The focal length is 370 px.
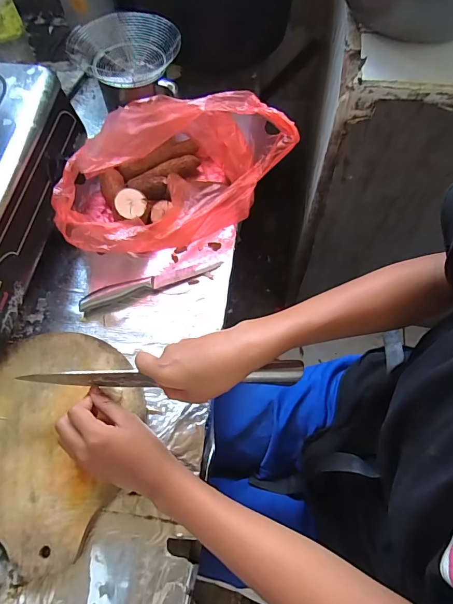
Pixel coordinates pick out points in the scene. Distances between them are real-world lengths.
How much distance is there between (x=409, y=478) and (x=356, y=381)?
0.686 ft

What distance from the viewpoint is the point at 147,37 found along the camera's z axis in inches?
25.52

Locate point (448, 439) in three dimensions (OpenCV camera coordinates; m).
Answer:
(0.162, 0.100, 0.268)

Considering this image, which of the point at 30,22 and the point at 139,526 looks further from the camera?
the point at 30,22

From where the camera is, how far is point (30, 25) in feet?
2.959

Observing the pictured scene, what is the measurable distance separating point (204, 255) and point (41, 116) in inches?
11.74

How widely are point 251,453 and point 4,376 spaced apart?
345 millimetres

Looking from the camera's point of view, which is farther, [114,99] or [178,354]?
[114,99]

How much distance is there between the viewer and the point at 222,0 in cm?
66.4

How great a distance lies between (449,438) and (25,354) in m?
0.484

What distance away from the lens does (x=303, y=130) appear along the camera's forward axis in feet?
3.561

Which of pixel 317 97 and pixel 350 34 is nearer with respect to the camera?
pixel 350 34

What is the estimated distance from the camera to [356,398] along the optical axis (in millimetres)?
477

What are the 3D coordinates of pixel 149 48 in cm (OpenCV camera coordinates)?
(-13.8, -45.4, 65.6)

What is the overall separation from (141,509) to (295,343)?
10.43 inches

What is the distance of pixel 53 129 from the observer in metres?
0.543

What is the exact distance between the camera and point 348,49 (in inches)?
22.57

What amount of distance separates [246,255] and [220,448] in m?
0.850

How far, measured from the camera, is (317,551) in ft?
1.117

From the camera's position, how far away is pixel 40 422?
0.448 metres

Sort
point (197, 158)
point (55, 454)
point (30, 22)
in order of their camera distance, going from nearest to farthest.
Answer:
point (55, 454) < point (197, 158) < point (30, 22)

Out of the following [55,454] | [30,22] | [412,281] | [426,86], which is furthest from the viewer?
[30,22]

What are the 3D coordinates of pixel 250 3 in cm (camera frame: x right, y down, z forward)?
(4.5, -55.6, 68.3)
